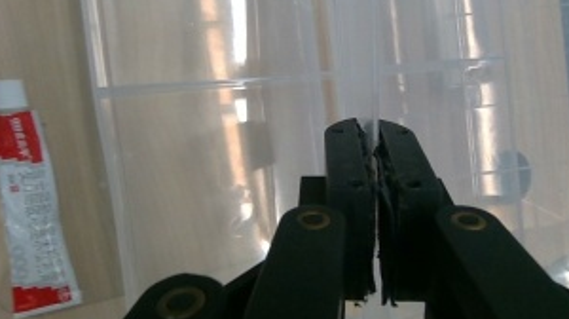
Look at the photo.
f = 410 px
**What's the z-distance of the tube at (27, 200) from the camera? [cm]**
Close to 21.8 centimetres.

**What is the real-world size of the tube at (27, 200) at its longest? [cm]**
That's around 12.8 centimetres.

